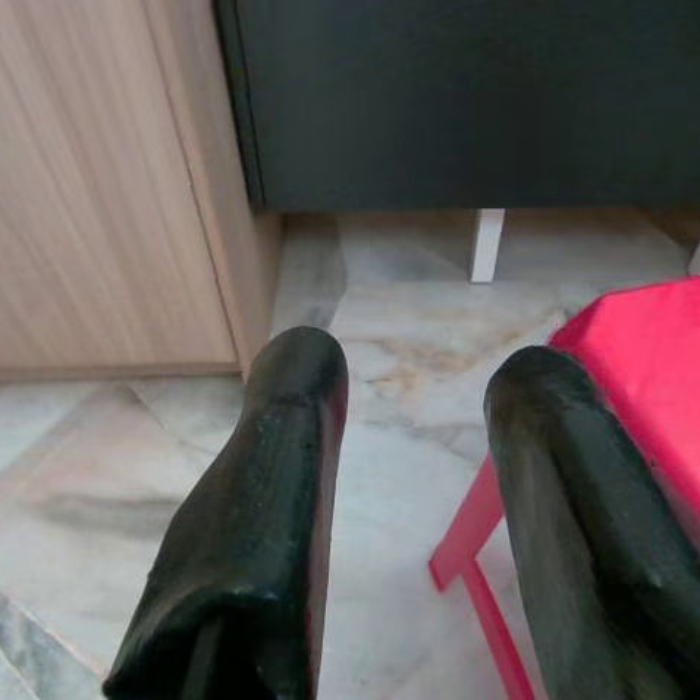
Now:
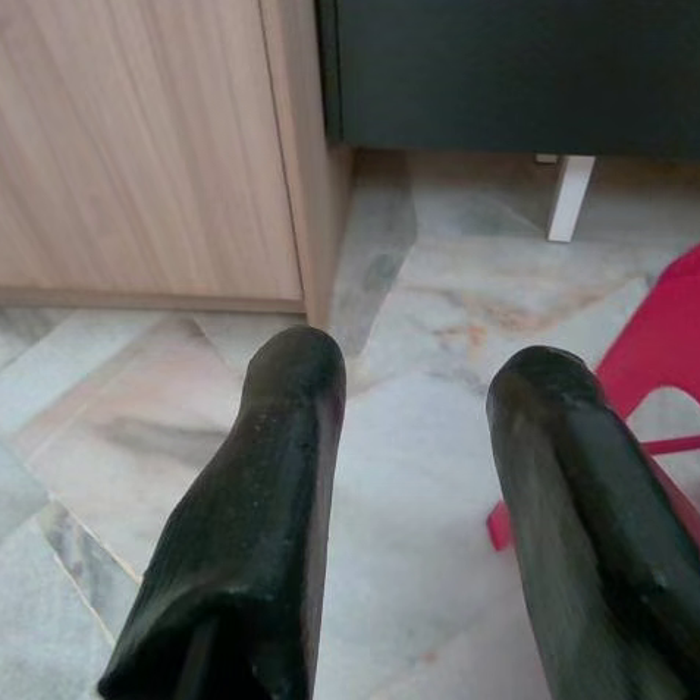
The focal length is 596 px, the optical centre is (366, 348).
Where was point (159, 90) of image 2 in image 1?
[78, 177]
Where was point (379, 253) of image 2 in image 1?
[311, 306]
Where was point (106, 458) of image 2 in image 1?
[46, 538]
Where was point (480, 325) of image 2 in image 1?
[411, 370]
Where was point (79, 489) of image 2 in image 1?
[19, 573]
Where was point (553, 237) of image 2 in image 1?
[476, 279]
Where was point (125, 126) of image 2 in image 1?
[46, 212]
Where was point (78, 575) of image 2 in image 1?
[21, 666]
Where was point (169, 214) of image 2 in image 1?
[97, 291]
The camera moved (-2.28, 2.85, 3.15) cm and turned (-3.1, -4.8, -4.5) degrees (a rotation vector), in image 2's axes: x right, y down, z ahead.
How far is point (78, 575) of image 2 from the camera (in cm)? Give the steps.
Same point in image 1: (21, 666)
Lens distortion: small
Corrected for the turn = (21, 666) rotated by (3.1, 4.8, 4.5) degrees = (72, 589)
Parallax in y = 589 - 575 = 14 px
Pixels from centre = 589 - 348 = 241 px
Depth = (focal length × move down - pixels from centre × move ahead) / parallax = (596 × 2.85 - 241 × 3.15) / 14 = (1698.6 - 759.15) / 14 = 939.45 / 14 = 67.1 cm
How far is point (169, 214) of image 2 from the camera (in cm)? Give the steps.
Same point in image 1: (97, 291)
Lens distortion: small
Corrected for the turn = (97, 291) rotated by (3.1, 4.8, 4.5) degrees = (160, 242)
Parallax in y = 242 - 214 = 28 px
Pixels from centre = 242 - 348 = -106 px
Depth = (focal length × move down - pixels from centre × move ahead) / parallax = (596 × 2.85 - (-106) × 3.15) / 28 = (1698.6 - (-333.9)) / 28 = 2032.5 / 28 = 72.6 cm
